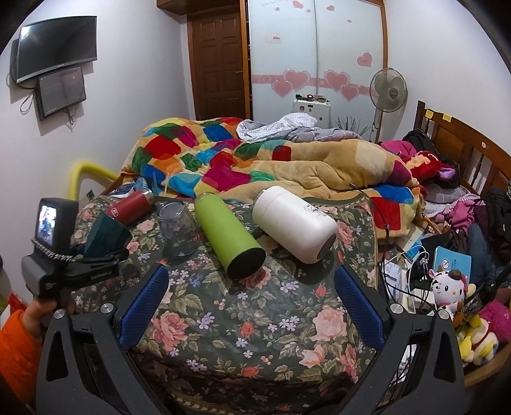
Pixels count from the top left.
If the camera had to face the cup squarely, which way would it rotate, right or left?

Left.

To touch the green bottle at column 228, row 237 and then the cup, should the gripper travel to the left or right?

Left.

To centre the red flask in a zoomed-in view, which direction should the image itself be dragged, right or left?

Right.

